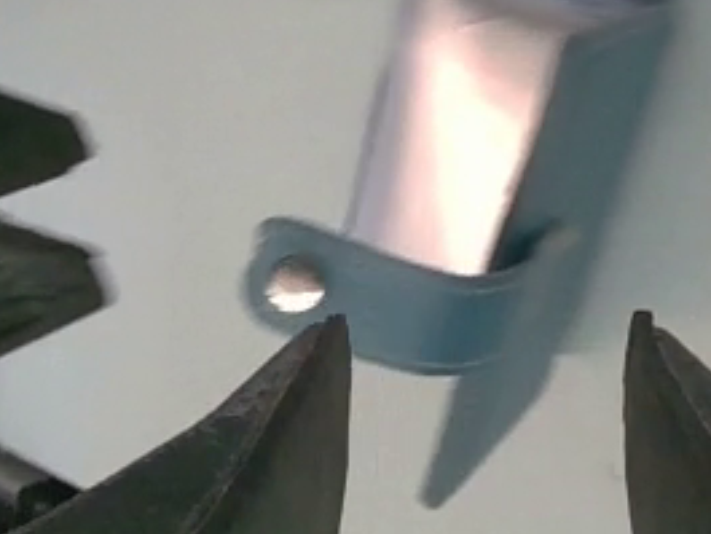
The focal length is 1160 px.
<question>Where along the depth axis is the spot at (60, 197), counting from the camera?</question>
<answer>46.6 cm.</answer>
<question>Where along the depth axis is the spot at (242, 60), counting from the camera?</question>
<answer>37.9 cm.</answer>
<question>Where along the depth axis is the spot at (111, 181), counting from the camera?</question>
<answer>44.1 cm.</answer>
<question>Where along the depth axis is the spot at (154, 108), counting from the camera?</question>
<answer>41.5 cm.</answer>
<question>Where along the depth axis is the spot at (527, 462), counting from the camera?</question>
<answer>32.6 cm.</answer>
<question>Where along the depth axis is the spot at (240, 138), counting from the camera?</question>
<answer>38.6 cm.</answer>
